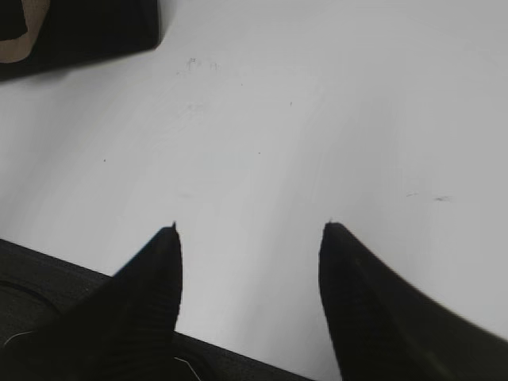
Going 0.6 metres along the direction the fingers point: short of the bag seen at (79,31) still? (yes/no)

No

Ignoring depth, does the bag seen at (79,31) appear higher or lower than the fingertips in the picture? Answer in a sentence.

In the picture, the bag seen at (79,31) appears higher than the fingertips.

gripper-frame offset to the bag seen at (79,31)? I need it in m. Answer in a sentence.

You'd move 0.165 metres to the left, 0.043 metres up and 0.320 metres forward.

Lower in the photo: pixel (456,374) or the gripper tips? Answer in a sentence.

Pixel (456,374) is lower in the photo.

